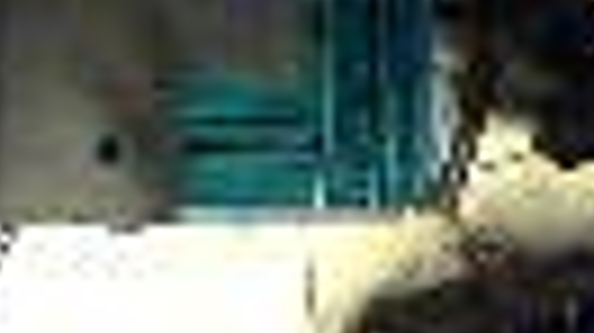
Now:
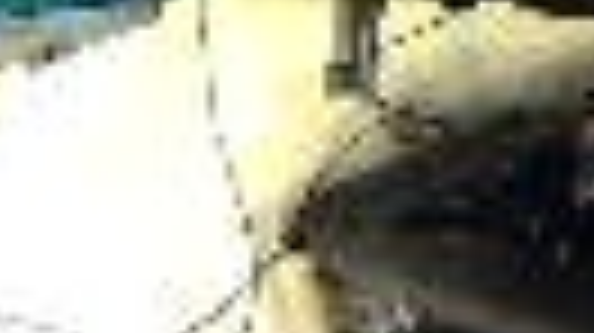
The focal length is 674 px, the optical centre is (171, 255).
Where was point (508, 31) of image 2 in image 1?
[591, 183]
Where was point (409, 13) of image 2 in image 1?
[499, 145]
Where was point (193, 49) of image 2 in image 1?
hidden
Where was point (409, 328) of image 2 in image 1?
out of view
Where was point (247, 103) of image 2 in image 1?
hidden
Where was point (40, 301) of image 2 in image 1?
out of view
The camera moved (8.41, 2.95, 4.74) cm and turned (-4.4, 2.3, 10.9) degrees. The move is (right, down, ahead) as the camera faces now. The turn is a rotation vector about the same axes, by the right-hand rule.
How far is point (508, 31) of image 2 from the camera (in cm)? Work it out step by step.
Same point in image 1: (591, 183)
Lens distortion: too large to triangulate
Depth by eye ~ 133.4 cm
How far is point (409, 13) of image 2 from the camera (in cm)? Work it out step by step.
Same point in image 1: (499, 145)
Lens distortion: too large to triangulate
Depth by eye ~ 121.1 cm
